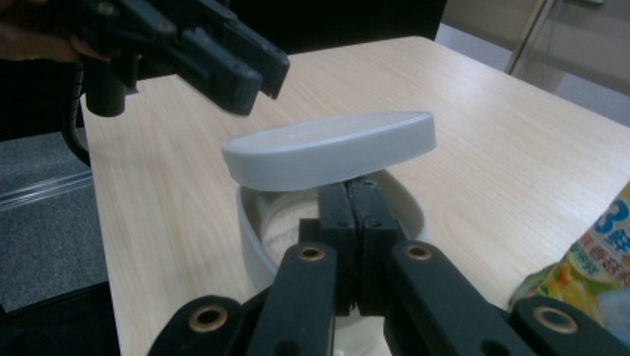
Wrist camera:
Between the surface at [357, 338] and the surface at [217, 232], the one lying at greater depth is the surface at [217, 232].
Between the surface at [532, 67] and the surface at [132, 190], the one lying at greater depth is the surface at [532, 67].
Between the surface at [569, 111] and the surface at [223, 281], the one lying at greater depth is the surface at [569, 111].
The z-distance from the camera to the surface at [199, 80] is 0.148 meters.
